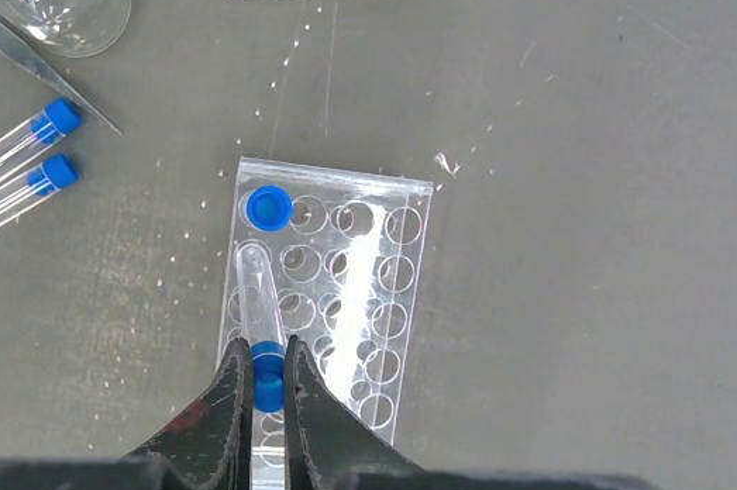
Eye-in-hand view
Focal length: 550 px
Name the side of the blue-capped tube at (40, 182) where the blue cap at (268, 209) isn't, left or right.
left
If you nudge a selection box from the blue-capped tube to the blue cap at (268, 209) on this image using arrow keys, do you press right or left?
right
